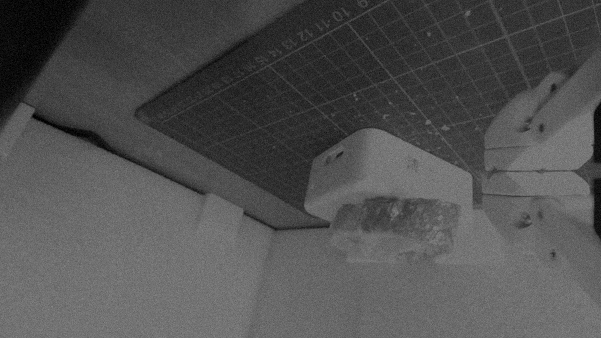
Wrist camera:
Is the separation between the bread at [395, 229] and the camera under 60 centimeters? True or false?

true

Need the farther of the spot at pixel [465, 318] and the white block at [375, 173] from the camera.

spot at pixel [465, 318]

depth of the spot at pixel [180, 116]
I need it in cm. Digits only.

37.4

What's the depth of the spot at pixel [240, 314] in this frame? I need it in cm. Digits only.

60.6

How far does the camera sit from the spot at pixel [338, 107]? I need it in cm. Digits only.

30.2

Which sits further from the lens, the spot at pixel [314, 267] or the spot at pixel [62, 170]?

spot at pixel [314, 267]

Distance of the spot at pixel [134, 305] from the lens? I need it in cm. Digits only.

48.8

